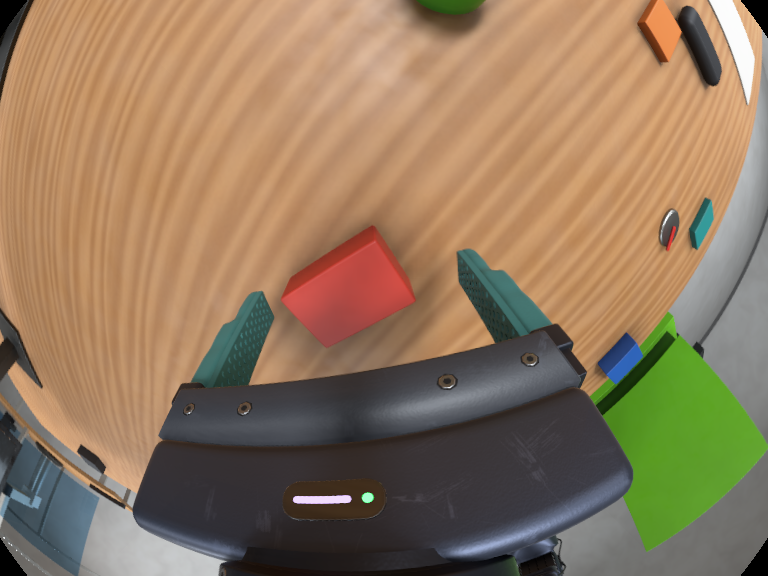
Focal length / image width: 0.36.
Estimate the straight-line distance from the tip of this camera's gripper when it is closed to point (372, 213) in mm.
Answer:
66

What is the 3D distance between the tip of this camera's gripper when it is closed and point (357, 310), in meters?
0.04

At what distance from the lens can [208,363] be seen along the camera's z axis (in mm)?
96

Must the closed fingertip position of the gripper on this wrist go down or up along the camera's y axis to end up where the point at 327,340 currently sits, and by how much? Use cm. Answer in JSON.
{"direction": "down", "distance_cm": 4.1}

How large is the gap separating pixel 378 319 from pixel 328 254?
60 millimetres

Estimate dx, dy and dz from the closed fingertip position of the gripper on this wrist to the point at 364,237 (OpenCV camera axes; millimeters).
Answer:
(0, -32, 30)

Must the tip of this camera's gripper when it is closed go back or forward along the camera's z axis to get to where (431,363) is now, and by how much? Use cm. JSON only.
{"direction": "back", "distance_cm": 8.8}

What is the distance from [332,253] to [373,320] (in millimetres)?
56

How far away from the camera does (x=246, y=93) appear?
13.9 cm

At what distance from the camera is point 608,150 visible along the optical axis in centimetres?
16.9

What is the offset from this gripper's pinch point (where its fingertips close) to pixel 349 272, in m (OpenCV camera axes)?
(-0.009, -0.009, 0.025)

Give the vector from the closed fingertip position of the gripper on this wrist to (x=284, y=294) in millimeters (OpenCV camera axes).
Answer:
(-56, 6, 34)

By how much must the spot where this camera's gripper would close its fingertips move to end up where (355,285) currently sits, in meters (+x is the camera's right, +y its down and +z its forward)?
(-0.005, 0.000, 0.030)

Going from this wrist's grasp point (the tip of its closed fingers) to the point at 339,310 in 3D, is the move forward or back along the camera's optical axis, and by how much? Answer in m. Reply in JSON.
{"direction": "forward", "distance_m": 0.039}

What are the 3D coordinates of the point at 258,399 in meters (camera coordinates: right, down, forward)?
(-0.032, 0.029, 0.062)

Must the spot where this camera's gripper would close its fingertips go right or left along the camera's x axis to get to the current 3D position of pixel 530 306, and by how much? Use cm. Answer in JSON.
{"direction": "right", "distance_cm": 6.8}

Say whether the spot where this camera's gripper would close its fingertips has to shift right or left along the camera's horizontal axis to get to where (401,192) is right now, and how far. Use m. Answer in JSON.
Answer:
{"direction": "right", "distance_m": 0.026}

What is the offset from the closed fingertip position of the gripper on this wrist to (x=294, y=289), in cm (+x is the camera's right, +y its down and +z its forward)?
(-4.7, 0.2, 2.9)

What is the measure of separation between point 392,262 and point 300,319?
3.06 inches

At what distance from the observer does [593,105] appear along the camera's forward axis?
0.15 m
